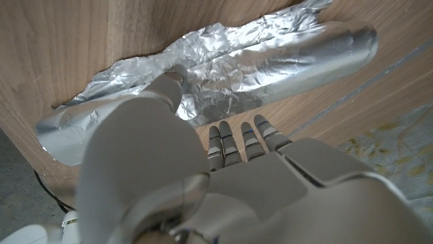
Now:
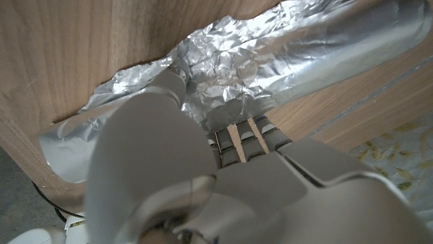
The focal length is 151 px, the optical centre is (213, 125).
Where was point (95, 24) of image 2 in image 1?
[93, 31]
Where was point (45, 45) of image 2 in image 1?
[50, 48]
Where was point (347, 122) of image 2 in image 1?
[329, 120]
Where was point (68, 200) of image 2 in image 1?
[67, 189]
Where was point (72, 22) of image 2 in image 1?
[73, 28]
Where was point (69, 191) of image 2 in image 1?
[68, 180]
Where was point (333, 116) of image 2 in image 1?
[315, 114]
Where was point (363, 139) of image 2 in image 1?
[347, 136]
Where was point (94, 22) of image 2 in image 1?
[93, 29]
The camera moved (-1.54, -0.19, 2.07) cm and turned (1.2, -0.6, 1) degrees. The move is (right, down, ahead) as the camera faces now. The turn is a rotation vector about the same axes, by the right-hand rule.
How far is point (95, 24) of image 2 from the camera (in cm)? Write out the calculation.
Same point in image 1: (93, 31)
Lens distortion: small, but non-square pixels can throw off triangulation
Depth by eye ≈ 10.6 cm
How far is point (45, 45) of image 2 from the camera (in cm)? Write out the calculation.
Same point in image 1: (50, 48)
Lens distortion: small, but non-square pixels can throw off triangulation
Depth by eye ≈ 11.0 cm
